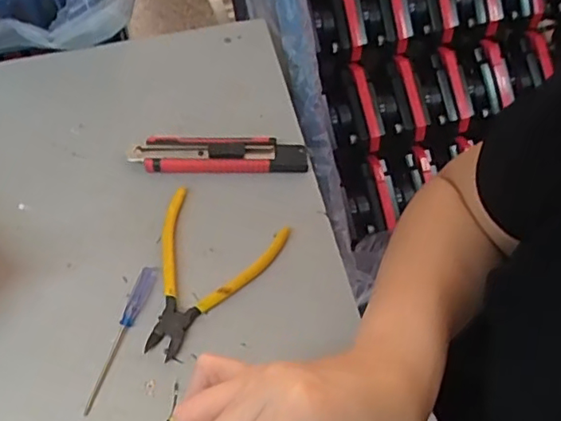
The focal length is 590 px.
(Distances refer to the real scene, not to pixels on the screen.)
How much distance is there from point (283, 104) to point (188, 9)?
1175 millimetres

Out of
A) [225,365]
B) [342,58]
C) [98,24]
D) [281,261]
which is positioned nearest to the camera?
[225,365]

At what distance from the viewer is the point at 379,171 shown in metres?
0.943

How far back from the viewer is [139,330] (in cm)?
47.7

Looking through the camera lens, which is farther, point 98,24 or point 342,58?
point 342,58

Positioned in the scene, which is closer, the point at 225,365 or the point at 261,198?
the point at 225,365

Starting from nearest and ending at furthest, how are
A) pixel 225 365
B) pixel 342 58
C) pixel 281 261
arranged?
pixel 225 365
pixel 281 261
pixel 342 58

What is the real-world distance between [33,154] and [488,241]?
42.0 cm

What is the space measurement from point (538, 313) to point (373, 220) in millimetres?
563

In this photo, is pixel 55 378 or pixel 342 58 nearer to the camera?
pixel 55 378

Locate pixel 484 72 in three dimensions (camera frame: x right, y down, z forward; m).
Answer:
(0.338, -0.227, 0.966)

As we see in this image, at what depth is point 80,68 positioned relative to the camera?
0.619 metres

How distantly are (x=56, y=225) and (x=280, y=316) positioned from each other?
8.62 inches

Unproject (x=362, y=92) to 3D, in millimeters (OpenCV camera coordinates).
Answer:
(129, -185, 916)

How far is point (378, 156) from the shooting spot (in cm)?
93.9

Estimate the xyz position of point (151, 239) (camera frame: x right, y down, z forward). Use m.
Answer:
(-0.115, 0.026, 0.521)

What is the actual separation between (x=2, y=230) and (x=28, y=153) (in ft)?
0.270

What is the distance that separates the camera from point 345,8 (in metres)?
0.912

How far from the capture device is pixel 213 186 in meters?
0.543

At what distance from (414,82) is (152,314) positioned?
0.626 meters

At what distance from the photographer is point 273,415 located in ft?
0.813

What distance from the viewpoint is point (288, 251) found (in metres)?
0.513

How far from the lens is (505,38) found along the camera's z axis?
0.961 m
